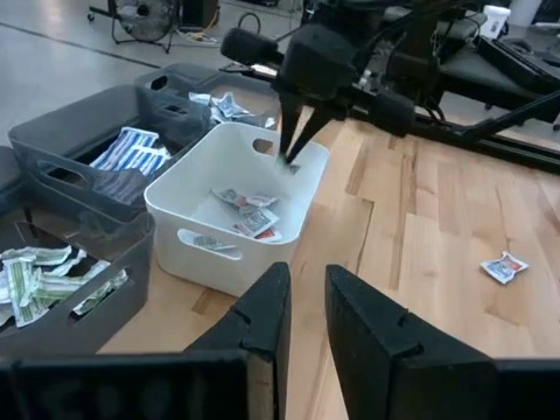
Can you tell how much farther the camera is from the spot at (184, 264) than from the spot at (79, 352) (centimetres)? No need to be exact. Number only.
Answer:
5
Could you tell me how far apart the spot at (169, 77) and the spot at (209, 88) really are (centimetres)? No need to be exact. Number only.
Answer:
5
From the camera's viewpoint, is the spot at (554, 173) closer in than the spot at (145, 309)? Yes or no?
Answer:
No.
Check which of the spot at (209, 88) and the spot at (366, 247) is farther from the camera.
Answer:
spot at (209, 88)
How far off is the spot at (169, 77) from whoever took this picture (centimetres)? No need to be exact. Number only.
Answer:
48
